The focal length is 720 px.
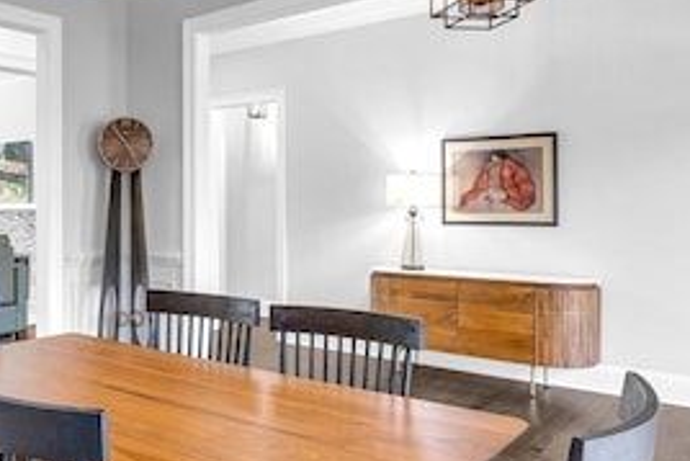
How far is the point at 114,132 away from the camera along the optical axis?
3916 mm

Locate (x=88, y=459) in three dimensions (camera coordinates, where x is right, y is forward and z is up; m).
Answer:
(-0.38, 1.03, -0.34)

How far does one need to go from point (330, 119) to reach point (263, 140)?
140 centimetres

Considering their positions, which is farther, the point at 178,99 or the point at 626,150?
the point at 626,150

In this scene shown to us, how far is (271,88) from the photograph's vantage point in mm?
6538

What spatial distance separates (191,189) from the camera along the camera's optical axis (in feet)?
13.1

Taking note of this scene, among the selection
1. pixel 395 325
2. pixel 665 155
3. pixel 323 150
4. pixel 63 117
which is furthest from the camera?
pixel 323 150

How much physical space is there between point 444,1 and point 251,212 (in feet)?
10.2

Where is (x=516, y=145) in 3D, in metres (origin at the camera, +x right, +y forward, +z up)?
(1.10, 5.42, 0.60)

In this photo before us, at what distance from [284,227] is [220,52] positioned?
6.04 feet

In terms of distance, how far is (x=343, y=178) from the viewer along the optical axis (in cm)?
619

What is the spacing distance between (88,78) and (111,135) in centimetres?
36

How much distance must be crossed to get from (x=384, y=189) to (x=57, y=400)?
4.34 metres

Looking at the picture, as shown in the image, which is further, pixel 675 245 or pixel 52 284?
pixel 675 245

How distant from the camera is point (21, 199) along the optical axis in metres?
7.64

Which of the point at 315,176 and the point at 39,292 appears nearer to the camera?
the point at 39,292

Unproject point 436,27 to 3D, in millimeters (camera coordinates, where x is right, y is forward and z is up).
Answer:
(616, 5656, 1529)

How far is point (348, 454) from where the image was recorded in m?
1.55

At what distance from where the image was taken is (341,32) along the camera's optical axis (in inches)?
241

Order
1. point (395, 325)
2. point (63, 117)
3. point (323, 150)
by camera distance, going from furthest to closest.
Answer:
point (323, 150)
point (63, 117)
point (395, 325)

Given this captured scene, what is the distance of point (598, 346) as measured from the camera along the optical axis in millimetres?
5198

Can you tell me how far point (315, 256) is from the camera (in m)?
6.36

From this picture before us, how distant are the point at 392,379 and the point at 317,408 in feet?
1.31
